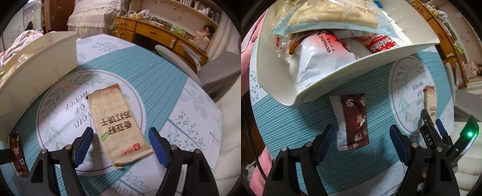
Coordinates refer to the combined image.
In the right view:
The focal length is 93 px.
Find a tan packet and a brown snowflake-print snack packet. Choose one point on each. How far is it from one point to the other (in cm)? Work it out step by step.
Tan packet: at (430, 101), depth ≈ 18.3 cm
Brown snowflake-print snack packet: at (353, 121), depth ≈ 12.4 cm
Offset across the image ≈ 18.3 cm
Depth offset = 18.3 - 12.4 = 5.9 cm
Total distance = √(offset across the image² + depth offset²) = √(18.3² + 5.9²) = 19.2 cm
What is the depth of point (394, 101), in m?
0.16
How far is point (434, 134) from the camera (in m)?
0.12
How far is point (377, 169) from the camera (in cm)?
14.2
